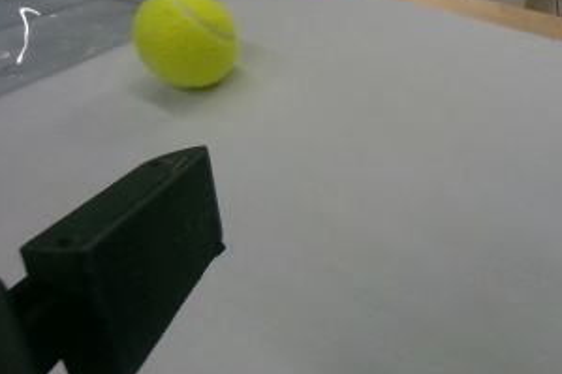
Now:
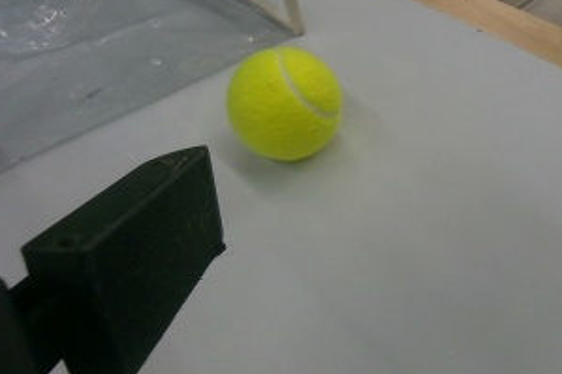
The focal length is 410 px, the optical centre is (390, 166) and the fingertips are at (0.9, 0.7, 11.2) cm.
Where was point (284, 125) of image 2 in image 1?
[184, 43]
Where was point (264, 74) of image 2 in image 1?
[160, 4]
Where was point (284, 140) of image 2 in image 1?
[187, 57]
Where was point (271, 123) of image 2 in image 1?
[172, 42]
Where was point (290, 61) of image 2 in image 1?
out of view
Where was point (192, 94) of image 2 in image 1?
[107, 59]
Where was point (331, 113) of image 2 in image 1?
[227, 37]
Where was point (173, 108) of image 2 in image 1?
[90, 69]
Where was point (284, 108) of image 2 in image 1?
[181, 28]
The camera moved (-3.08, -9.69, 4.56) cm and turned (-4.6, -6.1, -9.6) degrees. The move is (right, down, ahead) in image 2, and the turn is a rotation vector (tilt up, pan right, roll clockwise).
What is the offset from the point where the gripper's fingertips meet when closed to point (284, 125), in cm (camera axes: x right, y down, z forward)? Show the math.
In image 1: (184, 43)
Lens distortion: small
Without the rotation = (184, 43) rotated by (4.6, 6.1, 9.6) degrees = (256, -16)
Disparity in y = -16 - 125 = -141 px
Pixels from centre = -16 - 166 = -182 px
Depth = (focal length · move down - pixels from centre · move ahead) / disparity = (410 · (-9.69) - (-182) · 4.56) / (-141) = (-3972.9 - (-829.92)) / (-141) = -3142.98 / (-141) = 22.3 cm
Right of the camera = (x - centre x) · depth / focal length = (284 - 390) · 22.3 / 410 = -5.8 cm
Down from the camera = (y - centre y) · depth / focal length = (125 - 166) · 22.3 / 410 = -2.2 cm
From the fingertips = (right, down, depth) - fingertips = (-5.8, -2.2, 22.3) - (0.9, 0.7, 11.2) = (-6.7, -2.9, 11.1) cm
Would closing now pinch that exact spot? no
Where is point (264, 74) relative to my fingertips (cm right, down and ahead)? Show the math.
In image 1: (160, 4)
Lens distortion: small
Without the rotation = (160, 4) rotated by (4.6, 6.1, 9.6) degrees = (239, -59)
Disparity in y = -59 - 74 = -133 px
Pixels from centre = -59 - 166 = -225 px
Depth = (focal length · move down - pixels from centre · move ahead) / disparity = (410 · (-9.69) - (-225) · 4.56) / (-133) = (-3972.9 - (-1026)) / (-133) = -2946.9 / (-133) = 22.2 cm
Right of the camera = (x - centre x) · depth / focal length = (264 - 390) · 22.2 / 410 = -6.8 cm
Down from the camera = (y - centre y) · depth / focal length = (74 - 166) · 22.2 / 410 = -5.0 cm
From the fingertips = (right, down, depth) - fingertips = (-6.8, -5.0, 22.2) - (0.9, 0.7, 11.2) = (-7.7, -5.7, 11.0) cm
Would closing now pinch that exact spot? no
